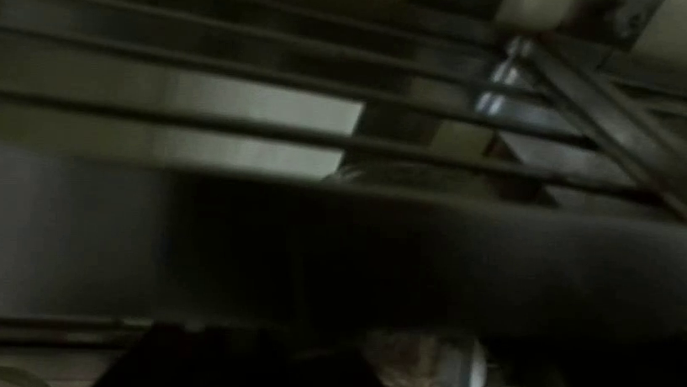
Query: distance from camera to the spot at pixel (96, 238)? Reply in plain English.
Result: Looking through the camera, the spot at pixel (96, 238) is about 6.2 cm away.
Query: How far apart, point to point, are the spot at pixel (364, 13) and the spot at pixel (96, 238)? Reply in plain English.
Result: The 3D distance between the spot at pixel (364, 13) and the spot at pixel (96, 238) comes to 10.5 cm.
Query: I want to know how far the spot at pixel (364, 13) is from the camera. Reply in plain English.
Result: Looking through the camera, the spot at pixel (364, 13) is about 15.1 cm away.
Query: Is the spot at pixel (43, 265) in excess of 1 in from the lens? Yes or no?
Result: yes
